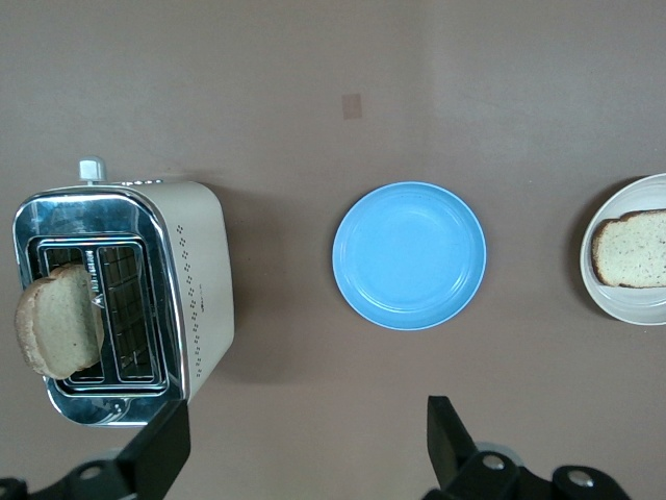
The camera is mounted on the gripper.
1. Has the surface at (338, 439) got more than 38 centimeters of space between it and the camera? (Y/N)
Y.
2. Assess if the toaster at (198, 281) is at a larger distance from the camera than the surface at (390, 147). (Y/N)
N.
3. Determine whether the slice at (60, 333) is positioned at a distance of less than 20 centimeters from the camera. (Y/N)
N.
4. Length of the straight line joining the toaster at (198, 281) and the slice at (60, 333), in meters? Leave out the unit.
0.132
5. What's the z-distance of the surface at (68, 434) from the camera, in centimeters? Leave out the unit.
63.8
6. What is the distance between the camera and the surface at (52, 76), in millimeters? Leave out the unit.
518
